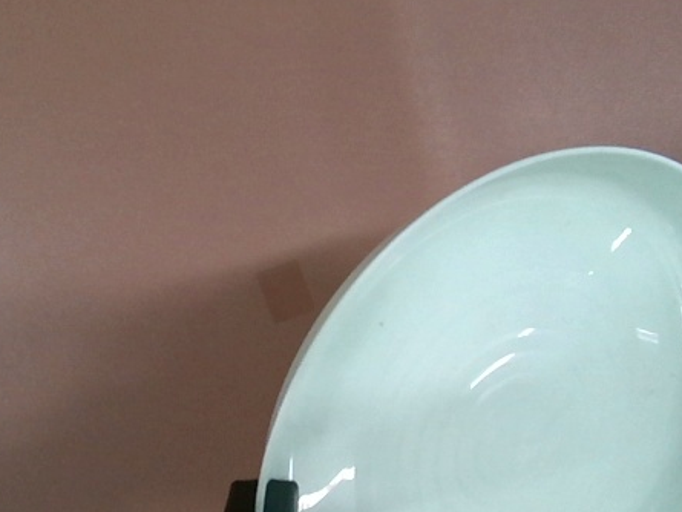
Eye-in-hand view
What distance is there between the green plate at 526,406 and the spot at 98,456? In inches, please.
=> 9.6
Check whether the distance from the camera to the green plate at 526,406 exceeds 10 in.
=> No.
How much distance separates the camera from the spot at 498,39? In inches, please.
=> 12.8
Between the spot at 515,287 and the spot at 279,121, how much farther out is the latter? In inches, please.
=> 6.1
